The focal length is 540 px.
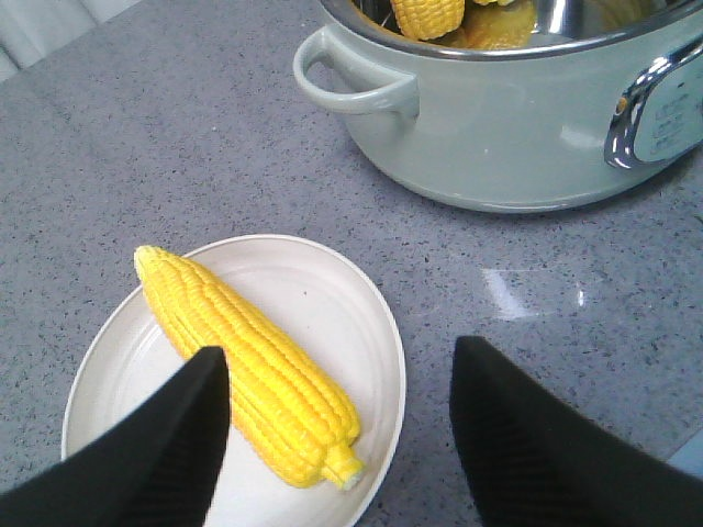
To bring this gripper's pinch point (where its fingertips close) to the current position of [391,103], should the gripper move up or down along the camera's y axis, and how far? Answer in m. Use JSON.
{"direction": "up", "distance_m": 0.097}

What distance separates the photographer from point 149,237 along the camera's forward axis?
415 millimetres

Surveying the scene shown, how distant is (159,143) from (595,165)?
351 millimetres

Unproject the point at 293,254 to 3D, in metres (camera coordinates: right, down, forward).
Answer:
(-0.030, 0.010, 0.354)

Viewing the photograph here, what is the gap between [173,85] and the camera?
52.0cm

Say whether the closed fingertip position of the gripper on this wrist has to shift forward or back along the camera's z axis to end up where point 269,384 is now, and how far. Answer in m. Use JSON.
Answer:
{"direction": "forward", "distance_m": 0.151}

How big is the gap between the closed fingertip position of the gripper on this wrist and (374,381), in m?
0.19

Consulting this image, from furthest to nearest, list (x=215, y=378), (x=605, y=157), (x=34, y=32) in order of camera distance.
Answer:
(x=34, y=32) > (x=605, y=157) > (x=215, y=378)

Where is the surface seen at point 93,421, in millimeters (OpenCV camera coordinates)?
(-145, 108, 323)

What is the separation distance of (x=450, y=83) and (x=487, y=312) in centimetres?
13.7

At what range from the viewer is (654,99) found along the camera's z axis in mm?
249

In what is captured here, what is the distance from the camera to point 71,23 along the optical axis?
600mm

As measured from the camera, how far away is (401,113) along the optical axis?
28.5 centimetres

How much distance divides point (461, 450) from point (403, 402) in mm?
168

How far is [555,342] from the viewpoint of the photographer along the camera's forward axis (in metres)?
0.30

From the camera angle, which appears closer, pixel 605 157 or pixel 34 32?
pixel 605 157

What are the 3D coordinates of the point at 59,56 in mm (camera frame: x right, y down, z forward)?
(-304, -198, 596)

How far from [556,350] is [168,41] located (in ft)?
1.56

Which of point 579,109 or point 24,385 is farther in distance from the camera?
point 24,385

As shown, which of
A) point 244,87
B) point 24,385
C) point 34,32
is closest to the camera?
point 24,385

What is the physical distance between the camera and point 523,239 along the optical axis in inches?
13.37

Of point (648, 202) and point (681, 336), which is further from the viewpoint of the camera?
point (648, 202)

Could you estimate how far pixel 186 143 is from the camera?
46.7 cm

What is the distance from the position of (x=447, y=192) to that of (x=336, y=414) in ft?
0.47

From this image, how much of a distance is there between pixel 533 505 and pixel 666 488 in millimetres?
19

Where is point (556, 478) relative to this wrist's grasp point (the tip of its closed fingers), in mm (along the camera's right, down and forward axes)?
(28, 1, -50)

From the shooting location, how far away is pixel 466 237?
13.80 inches
